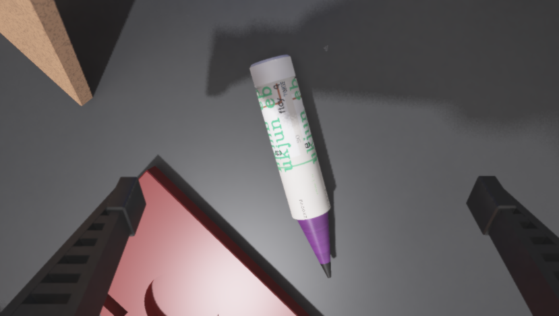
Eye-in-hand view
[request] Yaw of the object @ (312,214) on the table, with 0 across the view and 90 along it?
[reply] 74°
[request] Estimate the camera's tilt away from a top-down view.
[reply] 14°
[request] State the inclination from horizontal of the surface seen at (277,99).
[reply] 1°
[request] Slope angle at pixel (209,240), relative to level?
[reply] 0°
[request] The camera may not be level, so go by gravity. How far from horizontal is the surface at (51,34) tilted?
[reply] 90°
